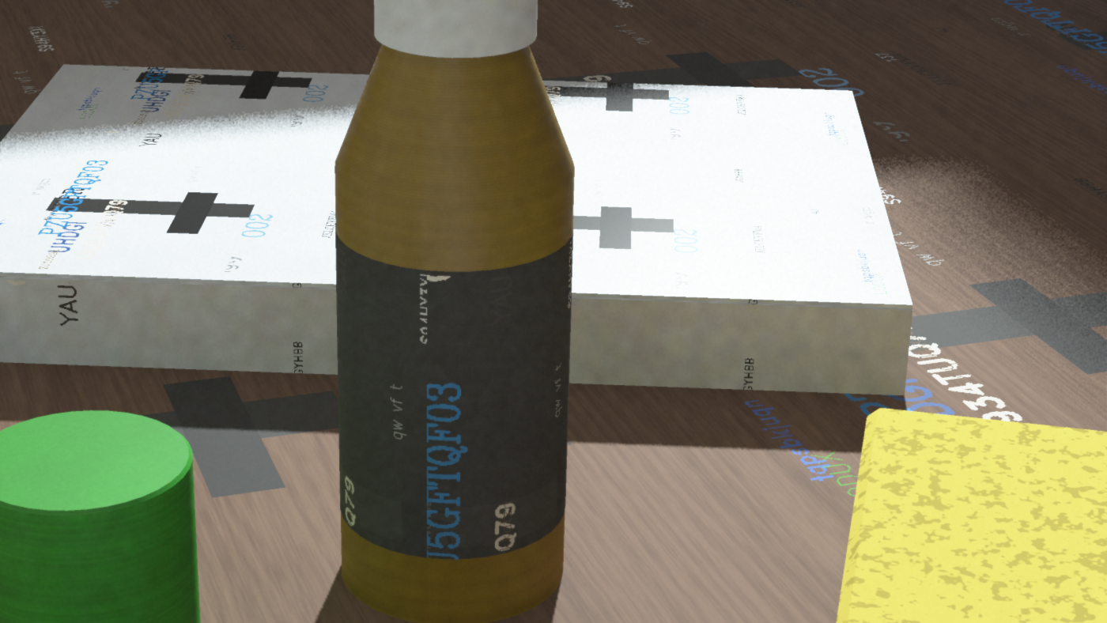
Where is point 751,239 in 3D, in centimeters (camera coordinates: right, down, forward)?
(5.0, -1.8, 56.0)

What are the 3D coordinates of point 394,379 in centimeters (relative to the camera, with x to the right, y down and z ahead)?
(-3.0, 1.3, 41.3)

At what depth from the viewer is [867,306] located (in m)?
0.524

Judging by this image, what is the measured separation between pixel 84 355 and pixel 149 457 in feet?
0.487

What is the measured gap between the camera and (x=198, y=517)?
0.469 meters

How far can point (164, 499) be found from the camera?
0.385 m

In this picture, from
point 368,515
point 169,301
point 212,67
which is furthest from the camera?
point 212,67

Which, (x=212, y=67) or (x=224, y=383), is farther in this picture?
(x=212, y=67)

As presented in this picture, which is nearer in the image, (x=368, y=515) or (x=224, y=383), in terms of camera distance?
(x=368, y=515)

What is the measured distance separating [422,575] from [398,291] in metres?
0.060

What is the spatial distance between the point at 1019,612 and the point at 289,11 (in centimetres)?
51.8

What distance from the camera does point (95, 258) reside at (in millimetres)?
538

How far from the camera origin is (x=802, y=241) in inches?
22.02

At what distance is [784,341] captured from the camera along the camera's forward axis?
1.731 ft

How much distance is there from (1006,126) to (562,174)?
0.347m

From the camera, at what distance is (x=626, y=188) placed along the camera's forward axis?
592 millimetres

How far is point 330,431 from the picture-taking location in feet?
1.665

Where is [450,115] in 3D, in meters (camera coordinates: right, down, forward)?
(-0.019, -0.035, 0.396)

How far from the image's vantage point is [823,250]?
0.554m

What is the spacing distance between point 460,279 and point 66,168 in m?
0.227

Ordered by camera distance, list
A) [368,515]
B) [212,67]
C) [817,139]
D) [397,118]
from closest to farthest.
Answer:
[397,118] < [368,515] < [817,139] < [212,67]

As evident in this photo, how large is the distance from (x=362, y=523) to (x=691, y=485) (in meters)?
0.088

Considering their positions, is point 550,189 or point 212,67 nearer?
point 550,189
